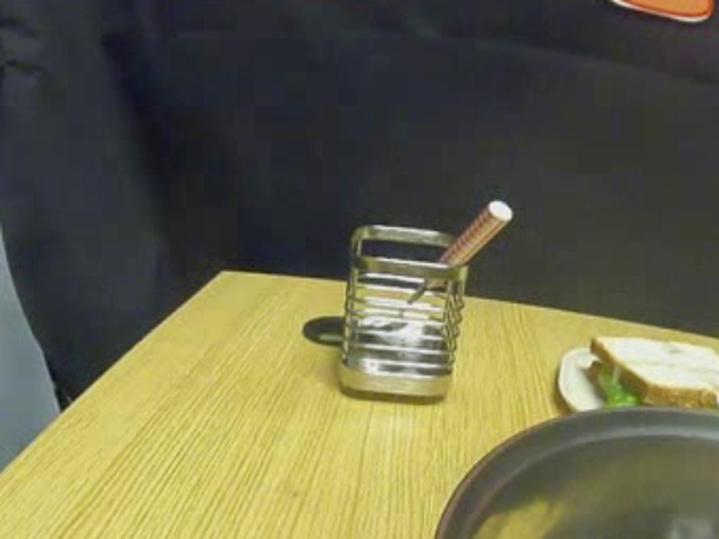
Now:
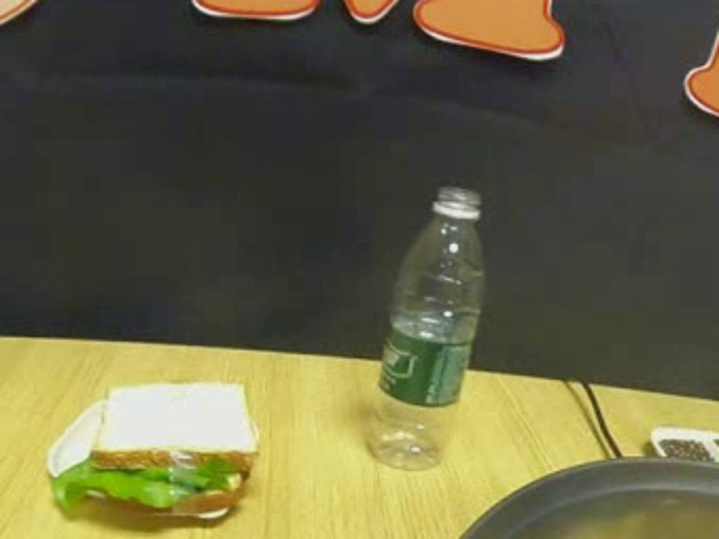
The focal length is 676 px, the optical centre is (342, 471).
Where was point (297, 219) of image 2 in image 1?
[684, 205]
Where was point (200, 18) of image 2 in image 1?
[607, 5]
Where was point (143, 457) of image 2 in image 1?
[692, 397]
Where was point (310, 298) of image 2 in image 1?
[685, 281]
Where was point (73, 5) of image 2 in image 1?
out of view
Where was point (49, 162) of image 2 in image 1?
[446, 117]
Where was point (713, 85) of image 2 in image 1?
out of view
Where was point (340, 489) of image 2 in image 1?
out of view
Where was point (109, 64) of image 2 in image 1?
[513, 30]
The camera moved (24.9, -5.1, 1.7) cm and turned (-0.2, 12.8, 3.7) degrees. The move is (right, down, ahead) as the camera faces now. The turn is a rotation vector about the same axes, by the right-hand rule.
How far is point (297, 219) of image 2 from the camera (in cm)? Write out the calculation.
Same point in image 1: (684, 205)
Lens distortion: too large to triangulate
Depth by eye ~ 65.8 cm
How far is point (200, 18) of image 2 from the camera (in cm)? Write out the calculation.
Same point in image 1: (607, 5)
Lens distortion: too large to triangulate
Depth by eye ~ 50.4 cm
